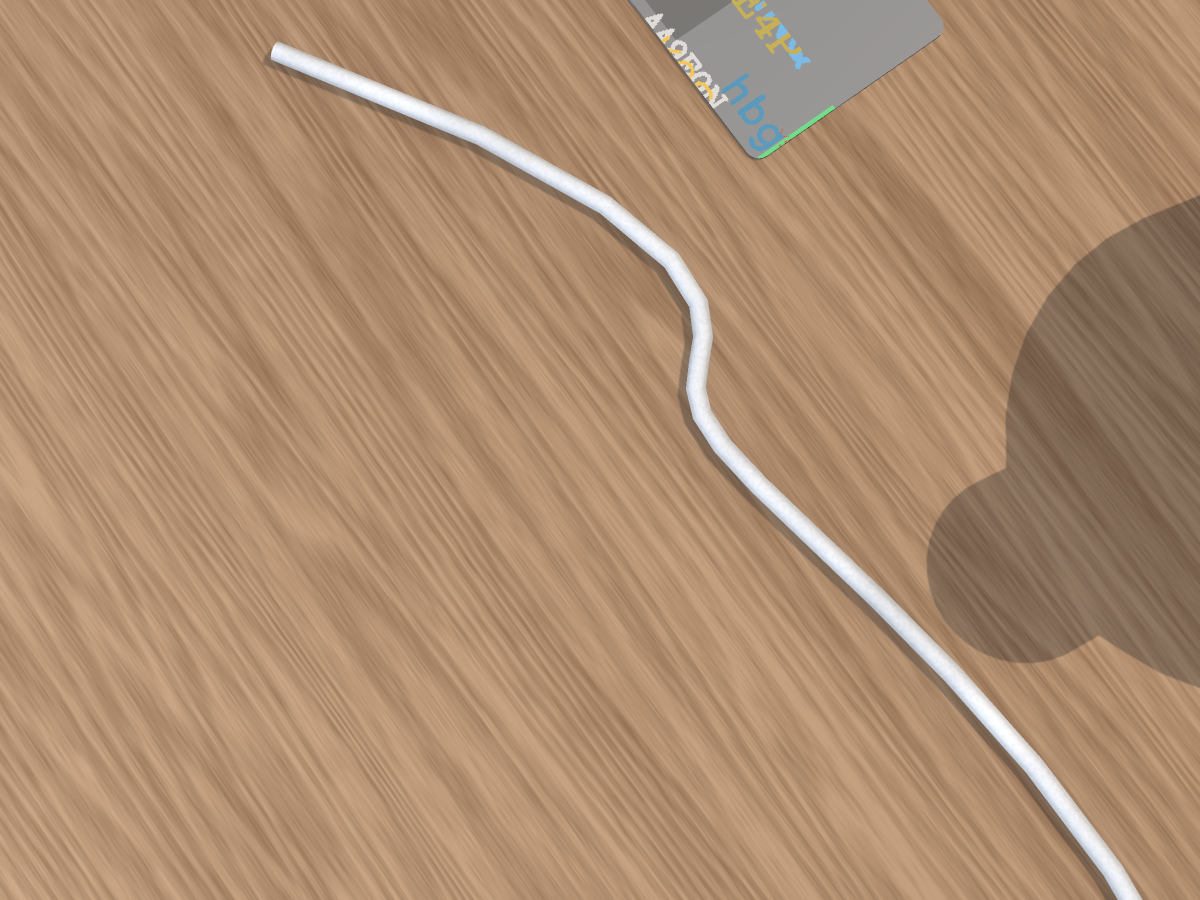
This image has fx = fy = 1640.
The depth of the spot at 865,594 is 343mm.
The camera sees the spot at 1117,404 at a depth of 354mm.
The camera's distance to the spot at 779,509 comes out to 346mm.
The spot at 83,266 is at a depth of 358mm.
